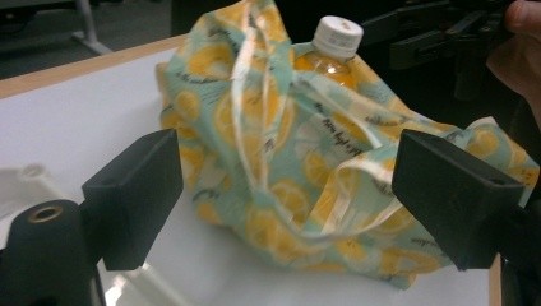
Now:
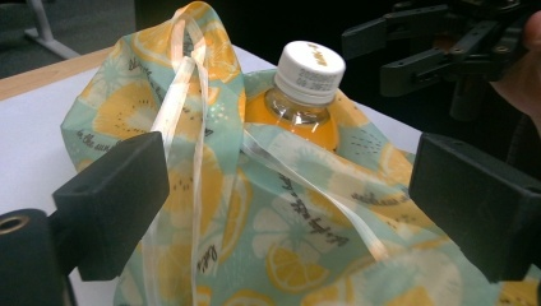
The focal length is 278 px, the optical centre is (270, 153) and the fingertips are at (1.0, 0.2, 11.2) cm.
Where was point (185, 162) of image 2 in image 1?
[256, 85]
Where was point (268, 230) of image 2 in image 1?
[305, 139]
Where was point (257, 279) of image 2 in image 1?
[296, 174]
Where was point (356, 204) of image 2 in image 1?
[368, 124]
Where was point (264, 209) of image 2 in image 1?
[304, 123]
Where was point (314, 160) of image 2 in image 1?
[339, 92]
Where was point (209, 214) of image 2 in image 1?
[270, 122]
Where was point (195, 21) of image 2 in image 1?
[256, 4]
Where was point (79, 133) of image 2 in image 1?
[177, 74]
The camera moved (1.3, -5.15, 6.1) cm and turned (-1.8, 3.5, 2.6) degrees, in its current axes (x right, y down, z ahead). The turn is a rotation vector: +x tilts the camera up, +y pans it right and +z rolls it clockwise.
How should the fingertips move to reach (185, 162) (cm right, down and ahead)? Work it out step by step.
Same point in image 1: (256, 85)
Lens distortion: small
With the camera's turn undone = (256, 85) rotated by (1.8, -3.5, -2.6) degrees = (235, 76)
Parallax in y = 76 - 162 = -86 px
Pixels from centre = 76 - 153 = -77 px
Depth = (focal length * move down - pixels from centre * move ahead) / parallax = (278 * (-5.15) - (-77) * 6.1) / (-86) = (-1431.7 - (-469.7)) / (-86) = -962 / (-86) = 11.2 cm
Right of the camera = (x - centre x) * depth / focal length = (185 - 270) * 11.2 / 278 = -3.4 cm
Down from the camera = (y - centre y) * depth / focal length = (162 - 153) * 11.2 / 278 = 0.4 cm
Offset = (right, down, depth) - fingertips = (-3.4, 0.4, 11.2) - (1.0, 0.2, 11.2) = (-4.4, 0.2, 0.0) cm
Would the fingertips close on that exact spot? maybe
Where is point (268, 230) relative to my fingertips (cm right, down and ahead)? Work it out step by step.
Same point in image 1: (305, 139)
Lens distortion: small
With the camera's turn undone = (305, 139) rotated by (1.8, -3.5, -2.6) degrees = (287, 129)
Parallax in y = 129 - 230 = -101 px
Pixels from centre = 129 - 153 = -24 px
Depth = (focal length * move down - pixels from centre * move ahead) / parallax = (278 * (-5.15) - (-24) * 6.1) / (-101) = (-1431.7 - (-146.4)) / (-101) = -1285.3 / (-101) = 12.7 cm
Right of the camera = (x - centre x) * depth / focal length = (268 - 270) * 12.7 / 278 = -0.1 cm
Down from the camera = (y - centre y) * depth / focal length = (230 - 153) * 12.7 / 278 = 3.5 cm
Offset = (right, down, depth) - fingertips = (-0.1, 3.5, 12.7) - (1.0, 0.2, 11.2) = (-1.1, 3.3, 1.5) cm
Would the fingertips close on that exact spot? no
